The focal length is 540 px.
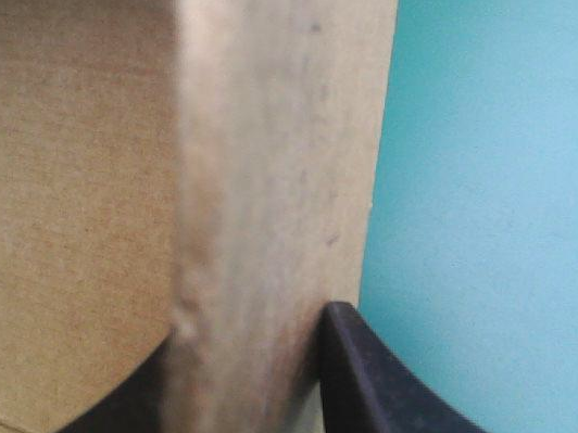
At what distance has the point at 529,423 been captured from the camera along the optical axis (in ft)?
1.021

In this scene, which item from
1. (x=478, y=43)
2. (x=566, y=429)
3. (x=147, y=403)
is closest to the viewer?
(x=147, y=403)

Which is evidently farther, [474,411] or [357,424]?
[474,411]

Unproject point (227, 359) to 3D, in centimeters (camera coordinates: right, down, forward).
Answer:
(-0.9, 2.2, 8.2)

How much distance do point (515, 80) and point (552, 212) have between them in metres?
0.101

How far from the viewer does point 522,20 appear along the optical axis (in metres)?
0.401

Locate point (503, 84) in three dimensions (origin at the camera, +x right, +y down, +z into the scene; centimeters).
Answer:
(15.2, -9.4, 38.7)

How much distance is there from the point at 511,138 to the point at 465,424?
1.085ft

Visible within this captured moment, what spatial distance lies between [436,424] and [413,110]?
1.143 ft

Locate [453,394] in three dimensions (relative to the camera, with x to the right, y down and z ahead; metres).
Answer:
(0.097, 0.105, 0.327)

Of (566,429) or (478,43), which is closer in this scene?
(566,429)

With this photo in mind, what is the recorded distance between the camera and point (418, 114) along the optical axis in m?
0.397

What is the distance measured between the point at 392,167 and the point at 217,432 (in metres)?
0.323

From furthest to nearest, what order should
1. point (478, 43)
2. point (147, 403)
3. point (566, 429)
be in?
point (478, 43)
point (566, 429)
point (147, 403)

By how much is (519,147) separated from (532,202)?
1.59 inches

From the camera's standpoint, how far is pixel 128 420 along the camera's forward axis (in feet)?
0.240

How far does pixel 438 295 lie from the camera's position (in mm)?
348

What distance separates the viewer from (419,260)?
35.9 centimetres

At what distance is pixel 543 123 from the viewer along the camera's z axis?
36.9 centimetres

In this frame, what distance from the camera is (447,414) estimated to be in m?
0.079

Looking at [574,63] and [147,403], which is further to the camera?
[574,63]

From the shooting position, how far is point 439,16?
42.2 cm

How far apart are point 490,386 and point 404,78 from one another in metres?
0.224
